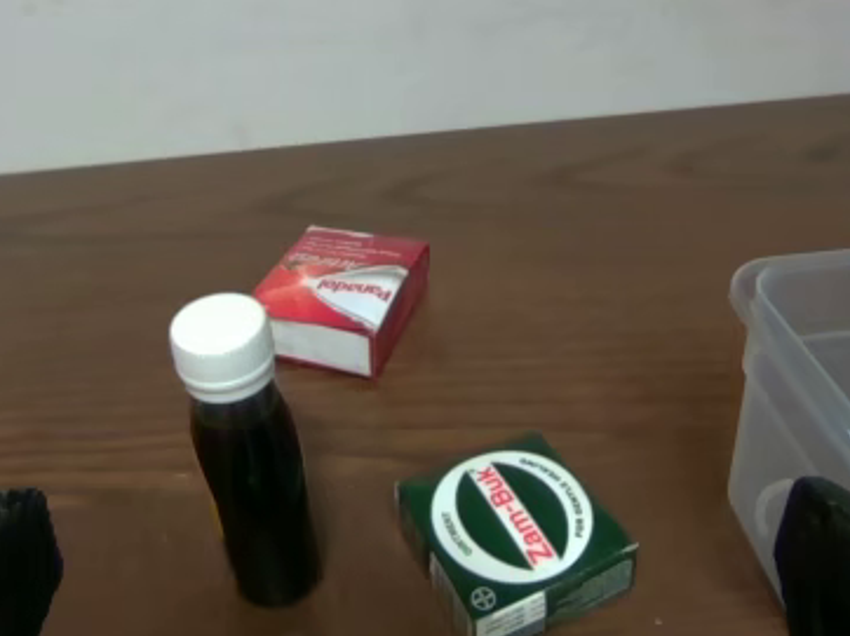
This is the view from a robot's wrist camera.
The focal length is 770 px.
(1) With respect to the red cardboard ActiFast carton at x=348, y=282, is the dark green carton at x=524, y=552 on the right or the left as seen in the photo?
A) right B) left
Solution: A) right
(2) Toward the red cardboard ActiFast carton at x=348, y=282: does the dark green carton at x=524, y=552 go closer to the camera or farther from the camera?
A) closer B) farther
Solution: B) farther
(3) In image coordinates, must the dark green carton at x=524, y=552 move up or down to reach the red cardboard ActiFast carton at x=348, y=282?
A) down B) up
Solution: B) up
